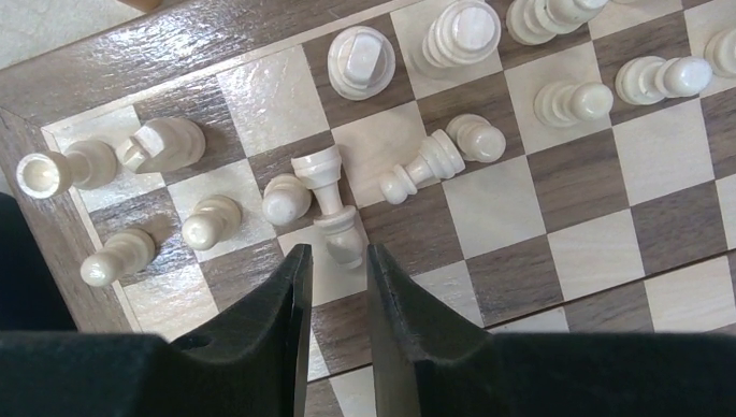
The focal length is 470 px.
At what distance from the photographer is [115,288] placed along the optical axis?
0.167 meters

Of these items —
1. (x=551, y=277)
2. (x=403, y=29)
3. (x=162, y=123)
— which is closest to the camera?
(x=162, y=123)

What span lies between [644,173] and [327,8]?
123 mm

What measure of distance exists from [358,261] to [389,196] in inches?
1.16

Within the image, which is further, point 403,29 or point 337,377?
point 337,377

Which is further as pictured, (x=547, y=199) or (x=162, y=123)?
(x=547, y=199)

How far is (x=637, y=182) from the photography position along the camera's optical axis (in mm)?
168

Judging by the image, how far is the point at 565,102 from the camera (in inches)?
5.63

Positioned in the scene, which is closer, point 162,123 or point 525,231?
point 162,123

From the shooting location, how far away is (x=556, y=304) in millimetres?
177

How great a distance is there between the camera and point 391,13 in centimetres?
15.2

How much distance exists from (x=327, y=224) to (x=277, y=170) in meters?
0.027

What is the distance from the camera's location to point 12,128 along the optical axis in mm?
153

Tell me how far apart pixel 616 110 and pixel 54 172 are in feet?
0.587

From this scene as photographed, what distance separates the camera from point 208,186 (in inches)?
6.33

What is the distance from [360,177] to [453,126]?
3.6cm

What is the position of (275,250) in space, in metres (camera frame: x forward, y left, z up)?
(0.167, 0.033, -0.015)

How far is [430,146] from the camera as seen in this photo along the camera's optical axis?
0.149 m

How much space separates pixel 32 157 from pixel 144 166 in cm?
3.4

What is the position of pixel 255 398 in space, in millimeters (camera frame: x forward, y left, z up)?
(59, 14, -24)

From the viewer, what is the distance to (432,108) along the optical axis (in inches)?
6.26

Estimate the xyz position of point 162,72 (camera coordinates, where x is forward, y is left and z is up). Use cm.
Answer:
(15.2, 6.9, 4.6)

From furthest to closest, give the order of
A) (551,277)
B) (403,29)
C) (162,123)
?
(551,277) > (403,29) > (162,123)
